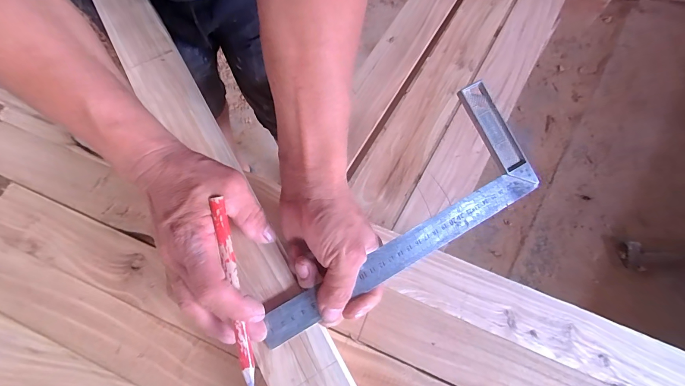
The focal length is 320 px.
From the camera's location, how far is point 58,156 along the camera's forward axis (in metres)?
0.394

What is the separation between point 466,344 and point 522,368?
0.185 feet

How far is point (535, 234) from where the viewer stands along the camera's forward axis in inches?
43.15

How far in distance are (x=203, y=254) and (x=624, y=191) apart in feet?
4.708

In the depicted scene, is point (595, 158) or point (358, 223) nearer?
point (358, 223)

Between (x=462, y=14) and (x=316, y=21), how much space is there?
0.390 metres

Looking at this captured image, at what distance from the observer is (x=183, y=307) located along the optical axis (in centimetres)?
25.9

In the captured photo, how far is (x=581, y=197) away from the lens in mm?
1203

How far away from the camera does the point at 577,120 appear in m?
1.264

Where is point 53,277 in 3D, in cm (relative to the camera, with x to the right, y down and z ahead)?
(-31.0, 9.0, 34.3)

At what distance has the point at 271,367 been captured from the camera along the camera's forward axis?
10.54 inches

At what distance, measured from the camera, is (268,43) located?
26.1 centimetres

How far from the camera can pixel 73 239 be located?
0.355 m

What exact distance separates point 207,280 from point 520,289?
1.020ft

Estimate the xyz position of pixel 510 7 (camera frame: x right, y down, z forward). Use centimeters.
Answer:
(28.7, -31.6, 54.6)

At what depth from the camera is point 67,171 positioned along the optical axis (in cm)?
38.5

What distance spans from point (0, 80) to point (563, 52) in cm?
177.0

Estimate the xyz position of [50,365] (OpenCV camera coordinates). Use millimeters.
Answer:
(-286, 169, 313)

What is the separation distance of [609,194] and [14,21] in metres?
1.500

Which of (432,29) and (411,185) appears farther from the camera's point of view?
(432,29)

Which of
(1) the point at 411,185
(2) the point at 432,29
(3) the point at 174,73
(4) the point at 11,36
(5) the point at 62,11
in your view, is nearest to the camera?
(4) the point at 11,36

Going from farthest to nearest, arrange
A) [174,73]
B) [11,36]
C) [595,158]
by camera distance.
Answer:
[595,158], [174,73], [11,36]

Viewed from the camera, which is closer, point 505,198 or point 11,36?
point 11,36
